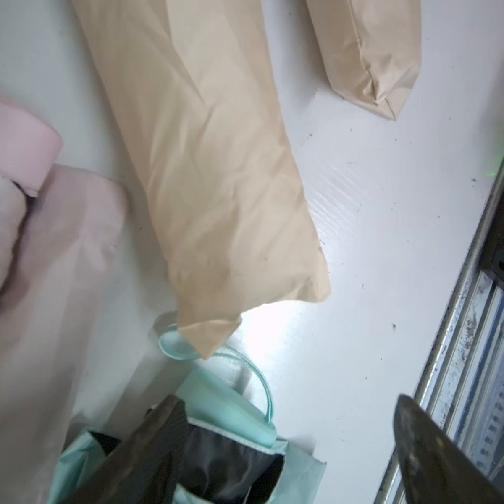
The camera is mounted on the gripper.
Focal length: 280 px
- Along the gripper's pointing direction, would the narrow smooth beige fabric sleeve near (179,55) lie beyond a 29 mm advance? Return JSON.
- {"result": true}
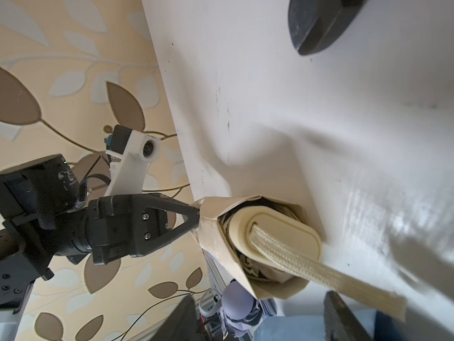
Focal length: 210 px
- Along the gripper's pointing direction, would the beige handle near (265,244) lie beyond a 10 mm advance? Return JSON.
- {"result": true}
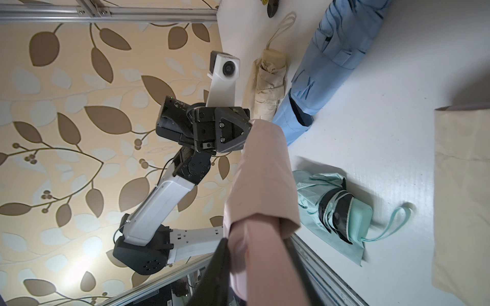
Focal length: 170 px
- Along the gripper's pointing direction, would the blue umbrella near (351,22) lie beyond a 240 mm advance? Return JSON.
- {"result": false}
